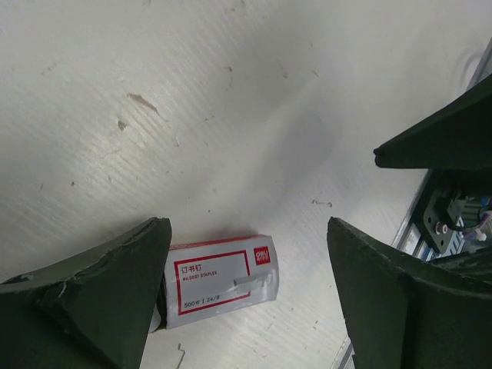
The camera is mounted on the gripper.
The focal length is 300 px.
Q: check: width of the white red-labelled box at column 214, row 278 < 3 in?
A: Yes
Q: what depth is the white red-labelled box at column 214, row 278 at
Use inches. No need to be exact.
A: 6 in
